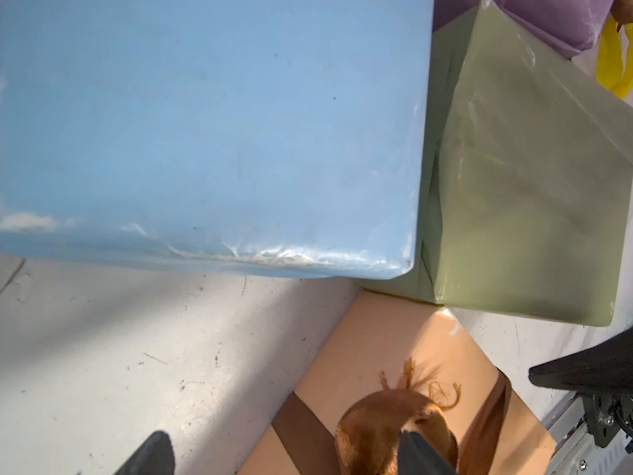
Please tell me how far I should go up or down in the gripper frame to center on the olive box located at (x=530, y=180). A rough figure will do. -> up: 5 cm
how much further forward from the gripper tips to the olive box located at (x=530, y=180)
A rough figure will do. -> roughly 11 cm
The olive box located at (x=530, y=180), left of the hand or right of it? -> right
